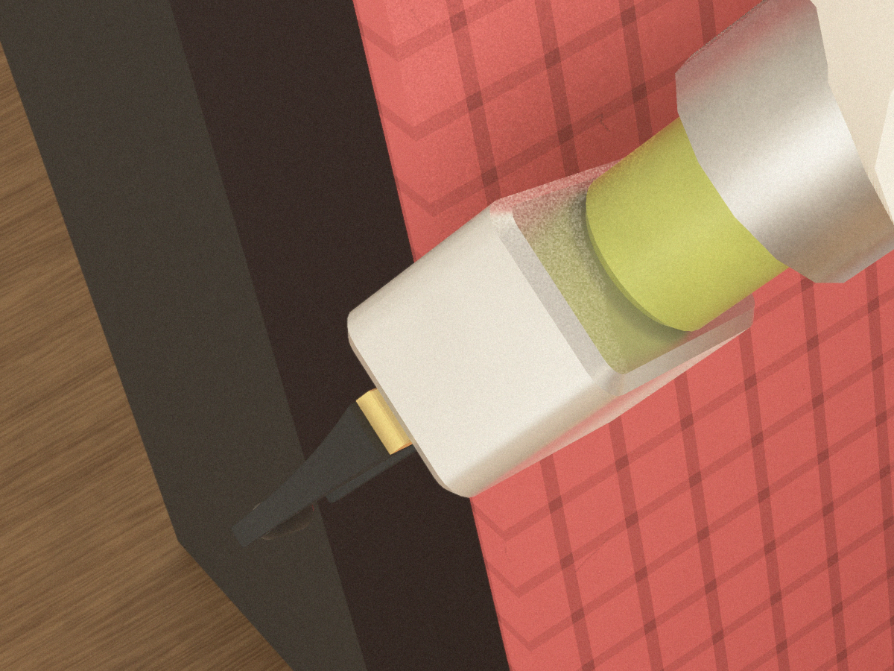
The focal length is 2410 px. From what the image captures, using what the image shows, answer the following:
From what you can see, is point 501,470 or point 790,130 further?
point 501,470

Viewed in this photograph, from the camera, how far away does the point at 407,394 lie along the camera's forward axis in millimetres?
604

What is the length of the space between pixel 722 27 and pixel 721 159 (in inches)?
7.58

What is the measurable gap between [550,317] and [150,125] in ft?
3.631

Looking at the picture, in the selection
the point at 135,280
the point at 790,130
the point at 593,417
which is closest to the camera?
the point at 790,130

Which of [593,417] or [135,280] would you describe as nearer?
[593,417]

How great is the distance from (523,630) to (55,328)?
1.757 m

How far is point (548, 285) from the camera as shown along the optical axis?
0.581 meters

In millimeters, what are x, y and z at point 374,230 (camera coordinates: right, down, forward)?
(-51, -73, 1673)

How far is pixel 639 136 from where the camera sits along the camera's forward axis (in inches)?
29.72

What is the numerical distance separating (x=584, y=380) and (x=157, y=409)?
4.976ft

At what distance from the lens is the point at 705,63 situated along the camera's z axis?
0.581m

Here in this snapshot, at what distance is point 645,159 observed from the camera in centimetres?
59.9

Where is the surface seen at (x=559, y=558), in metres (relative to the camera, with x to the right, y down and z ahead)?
(0.039, 0.078, 0.836)

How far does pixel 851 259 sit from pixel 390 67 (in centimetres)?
17.0

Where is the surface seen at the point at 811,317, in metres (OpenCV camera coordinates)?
(0.129, -0.006, 0.851)

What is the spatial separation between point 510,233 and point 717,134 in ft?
0.182

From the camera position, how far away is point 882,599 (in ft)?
3.175

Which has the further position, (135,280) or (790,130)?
(135,280)

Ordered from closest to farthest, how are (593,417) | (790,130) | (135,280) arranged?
1. (790,130)
2. (593,417)
3. (135,280)

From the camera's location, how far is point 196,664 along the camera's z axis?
2.158 meters

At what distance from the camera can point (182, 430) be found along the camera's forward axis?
2029 millimetres

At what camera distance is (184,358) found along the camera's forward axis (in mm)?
1899
